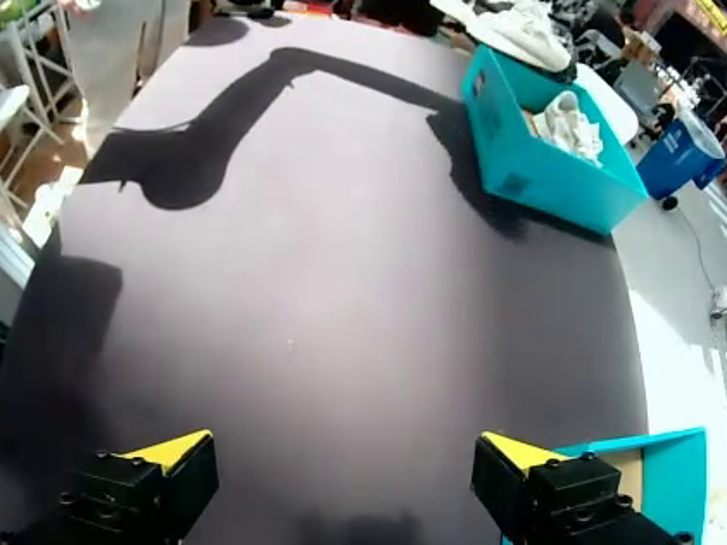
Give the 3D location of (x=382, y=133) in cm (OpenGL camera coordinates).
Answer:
(3.4, 23.8, -59.2)

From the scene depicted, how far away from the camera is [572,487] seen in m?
0.068

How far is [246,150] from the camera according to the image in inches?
19.94

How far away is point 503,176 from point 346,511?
517 mm

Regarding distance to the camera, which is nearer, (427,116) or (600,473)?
(600,473)

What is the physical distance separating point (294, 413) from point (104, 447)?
0.215 metres

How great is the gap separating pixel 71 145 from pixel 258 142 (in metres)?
1.577

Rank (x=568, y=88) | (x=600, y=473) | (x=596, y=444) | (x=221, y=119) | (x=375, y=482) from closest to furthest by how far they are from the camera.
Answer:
(x=600, y=473) < (x=596, y=444) < (x=375, y=482) < (x=221, y=119) < (x=568, y=88)

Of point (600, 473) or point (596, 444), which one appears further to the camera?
point (596, 444)

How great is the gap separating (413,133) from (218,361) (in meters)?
0.491

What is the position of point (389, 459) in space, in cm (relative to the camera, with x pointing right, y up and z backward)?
(2.9, -19.6, -34.7)

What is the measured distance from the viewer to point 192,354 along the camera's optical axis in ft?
1.152

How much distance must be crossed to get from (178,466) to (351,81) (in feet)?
2.371

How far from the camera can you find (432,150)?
23.63 inches

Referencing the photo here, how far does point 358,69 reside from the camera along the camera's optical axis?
2.269ft

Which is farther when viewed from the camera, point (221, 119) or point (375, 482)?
point (221, 119)

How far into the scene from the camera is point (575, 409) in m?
0.426

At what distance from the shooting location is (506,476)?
94 mm

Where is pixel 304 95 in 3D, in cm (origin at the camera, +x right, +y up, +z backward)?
(-10.3, 32.5, -60.4)

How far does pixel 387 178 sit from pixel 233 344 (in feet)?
1.077

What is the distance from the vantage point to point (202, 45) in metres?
0.649

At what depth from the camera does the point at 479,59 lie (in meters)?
0.654

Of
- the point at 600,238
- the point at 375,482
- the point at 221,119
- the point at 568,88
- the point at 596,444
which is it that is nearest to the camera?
the point at 596,444
